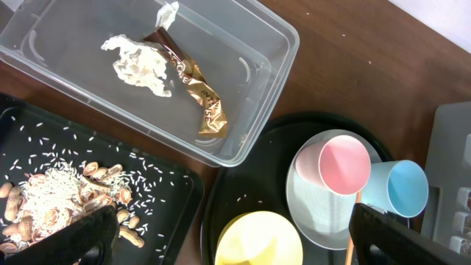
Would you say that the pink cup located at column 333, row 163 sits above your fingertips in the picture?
Yes.
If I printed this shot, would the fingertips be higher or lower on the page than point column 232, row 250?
Higher.
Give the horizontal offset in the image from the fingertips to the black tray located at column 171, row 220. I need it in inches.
Left 3.5in.
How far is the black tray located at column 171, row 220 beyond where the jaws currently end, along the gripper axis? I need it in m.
Approx. 0.169m.
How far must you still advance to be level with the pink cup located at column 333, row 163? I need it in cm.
Approx. 20.1cm.
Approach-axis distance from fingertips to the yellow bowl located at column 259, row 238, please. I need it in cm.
Approx. 17.6cm.
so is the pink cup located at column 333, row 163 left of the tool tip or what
No.
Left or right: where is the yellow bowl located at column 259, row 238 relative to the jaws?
Right.
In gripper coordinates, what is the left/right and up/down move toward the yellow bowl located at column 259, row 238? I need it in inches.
Right 1.4in, down 8.7in.
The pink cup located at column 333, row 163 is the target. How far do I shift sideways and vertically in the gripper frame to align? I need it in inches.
Right 5.2in, down 4.2in.
